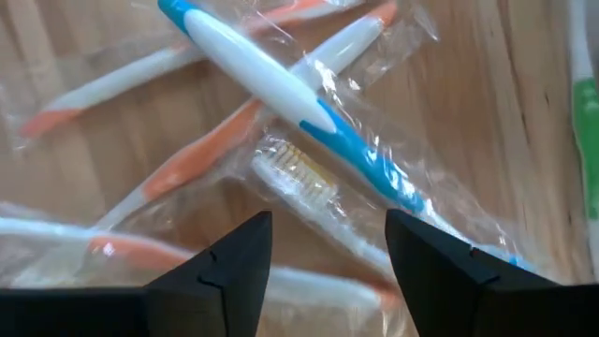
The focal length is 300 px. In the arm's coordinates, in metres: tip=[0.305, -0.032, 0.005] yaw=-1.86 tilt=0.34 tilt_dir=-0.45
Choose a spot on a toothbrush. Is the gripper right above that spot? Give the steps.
Toothbrush: pixel (173, 57)
Spot straight below the gripper: (330, 213)
Gap right in the picture ≈ -0.061 m
Gap up in the picture ≈ 0.061 m
Picture right, in the arm's axes = (cos(yaw), sin(yaw)) = (cos(-1.86), sin(-1.86)) = (-0.285, -0.958)
Picture up, in the arm's axes = (-sin(yaw), cos(yaw)) = (0.958, -0.285)
Move = gap right × picture right + gap up × picture up = -0.061 × (-0.285, -0.958) + 0.061 × (0.958, -0.285) = (0.076, 0.041) m
Target = tip + move = (0.305, -0.032) + (0.076, 0.041) = (0.381, 0.009) m
Length of the move = √(0.076² + 0.041²) = 0.086 m
Lined up (within 0.02 m)? 0.086 ≥ 0.02, so no
